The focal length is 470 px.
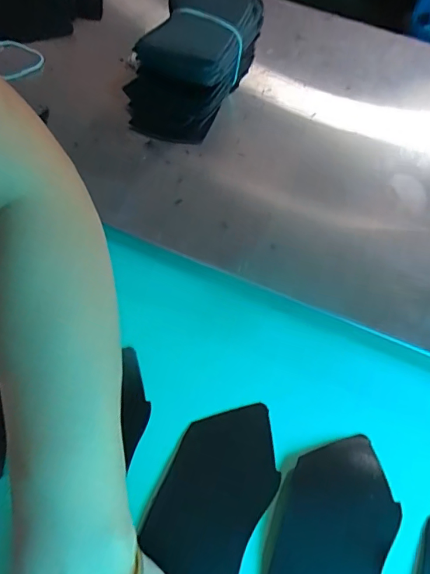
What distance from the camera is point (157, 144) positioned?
0.43m

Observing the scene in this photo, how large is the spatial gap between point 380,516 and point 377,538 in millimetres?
15

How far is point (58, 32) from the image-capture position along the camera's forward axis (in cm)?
49.8

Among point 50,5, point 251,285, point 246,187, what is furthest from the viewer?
point 50,5

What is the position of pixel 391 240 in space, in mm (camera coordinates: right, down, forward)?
(148, -39, 394)

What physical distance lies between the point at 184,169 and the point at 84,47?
0.630ft

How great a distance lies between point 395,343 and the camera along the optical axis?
14.12 inches

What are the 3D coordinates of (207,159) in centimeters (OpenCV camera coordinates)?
(-0.6, -11.4, 42.2)

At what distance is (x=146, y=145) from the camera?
433mm

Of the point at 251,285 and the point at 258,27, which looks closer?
the point at 251,285

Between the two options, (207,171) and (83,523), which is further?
(207,171)

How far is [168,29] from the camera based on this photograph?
39.9 centimetres

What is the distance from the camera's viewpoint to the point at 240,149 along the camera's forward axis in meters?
0.43

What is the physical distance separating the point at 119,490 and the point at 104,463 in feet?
0.07

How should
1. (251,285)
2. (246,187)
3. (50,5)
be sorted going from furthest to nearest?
1. (50,5)
2. (246,187)
3. (251,285)

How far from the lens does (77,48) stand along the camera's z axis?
489mm

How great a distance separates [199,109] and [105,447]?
309 millimetres

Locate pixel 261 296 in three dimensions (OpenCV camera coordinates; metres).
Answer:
(0.038, 0.007, 0.379)

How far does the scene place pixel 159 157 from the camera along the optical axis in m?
0.42

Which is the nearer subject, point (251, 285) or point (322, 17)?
point (251, 285)

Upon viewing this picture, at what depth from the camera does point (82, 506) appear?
0.23 metres

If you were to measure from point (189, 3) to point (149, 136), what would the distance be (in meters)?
0.12

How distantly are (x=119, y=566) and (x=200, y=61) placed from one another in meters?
0.36
